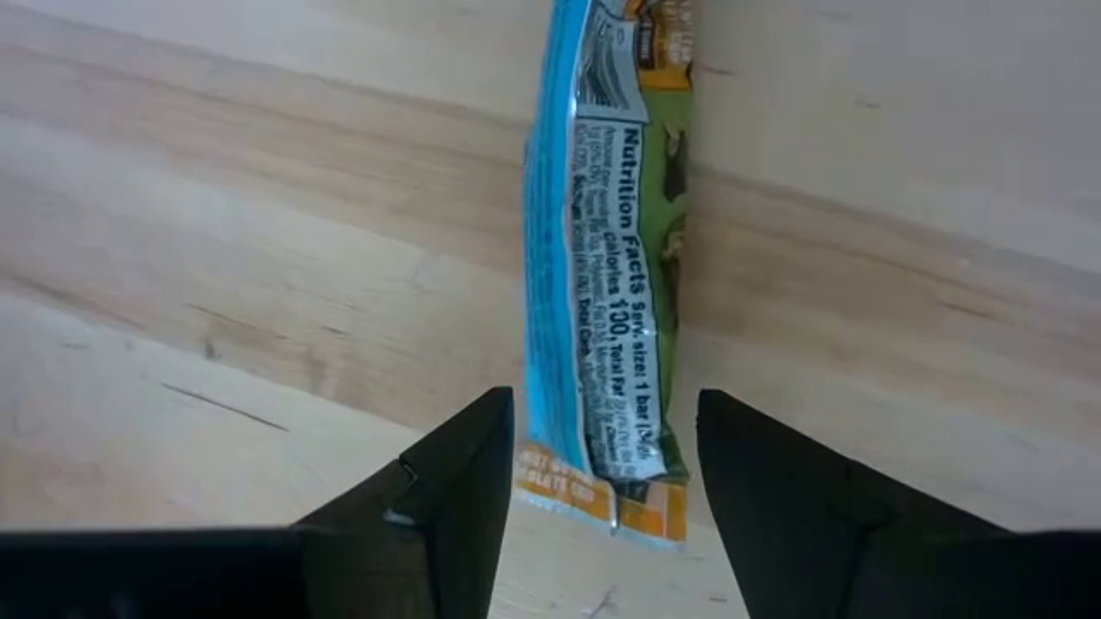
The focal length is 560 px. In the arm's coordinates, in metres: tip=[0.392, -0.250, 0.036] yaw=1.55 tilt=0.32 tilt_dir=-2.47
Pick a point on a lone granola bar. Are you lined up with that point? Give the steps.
Lone granola bar: at (602, 293)
Where the gripper would land: (606, 411)
Error right in the picture ≈ 0.001 m
Error up in the picture ≈ 0.024 m
Picture right, in the arm's axes = (cos(yaw), sin(yaw)) = (cos(1.55), sin(1.55)) = (0.021, 1.000)
Picture up, in the arm's axes = (-sin(yaw), cos(yaw)) = (-1.000, 0.021)
Move = error right × picture right + error up × picture up = 0.001 × (0.021, 1.000) + 0.024 × (-1.000, 0.021) = (-0.024, 0.002) m
New position = tip + move = (0.392, -0.250) + (-0.024, 0.002) = (0.368, -0.248) m
Length of the move = √((-0.024)² + 0.002²) = 0.024 m
Lined up (within 0.02 m)? 0.024 ≥ 0.02, so no
